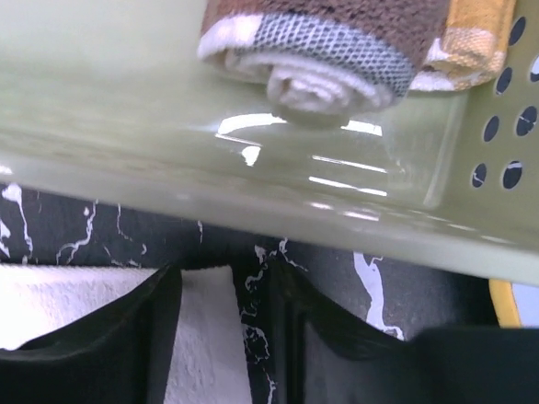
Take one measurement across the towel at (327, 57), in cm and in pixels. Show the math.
Real size ≈ 6.0 cm
Endpoints: (199, 57), (424, 57)
Size in the image = 424 − 199 = 225 px
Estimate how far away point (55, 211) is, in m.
0.156
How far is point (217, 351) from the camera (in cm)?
15.7
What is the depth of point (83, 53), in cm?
14.7
